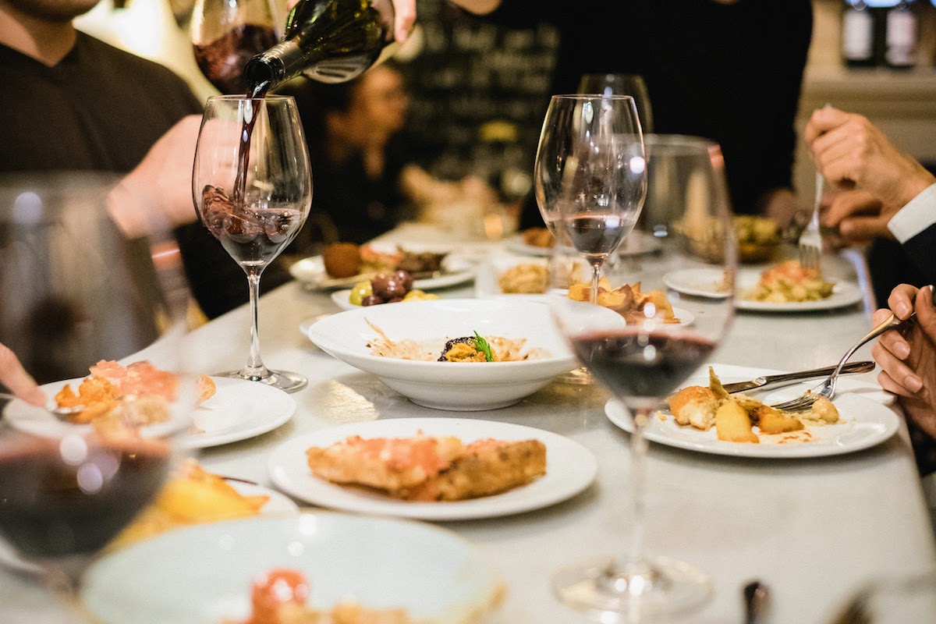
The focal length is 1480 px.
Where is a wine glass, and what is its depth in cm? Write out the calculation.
Location: (654, 359)
Opposite edges: (613, 618), (684, 139)
Span in pixels = √((684 - 613)² + (618 - 139)²) = 484 px
Physical span ≈ 26.5 cm
Distance = focal length · physical span / span in pixels = 1480 · 26.5 / 484 = 81.0 cm
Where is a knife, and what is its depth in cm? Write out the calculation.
Location: (795, 378)
Opposite edges: (725, 389), (873, 363)
Span in pixels = √((873 - 725)² + (389 - 363)²) = 150 px
Physical span ≈ 11.2 cm
Distance = focal length · physical span / span in pixels = 1480 · 11.2 / 150 = 110.5 cm
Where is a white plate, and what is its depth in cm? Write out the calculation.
Location: (518, 500)
Opposite edges: (267, 466), (596, 472)
Span in pixels = √((596 - 267)² + (472 - 466)²) = 329 px
Physical span ≈ 19.7 cm
Distance = focal length · physical span / span in pixels = 1480 · 19.7 / 329 = 88.6 cm
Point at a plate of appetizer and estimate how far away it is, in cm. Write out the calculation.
Location: (434, 469)
Opposite edges: (267, 466), (596, 469)
Span in pixels = √((596 - 267)² + (469 - 466)²) = 329 px
Physical span ≈ 19.3 cm
Distance = focal length · physical span / span in pixels = 1480 · 19.3 / 329 = 86.8 cm
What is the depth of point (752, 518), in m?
0.878
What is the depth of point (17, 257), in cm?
70.1
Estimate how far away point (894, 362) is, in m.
1.108
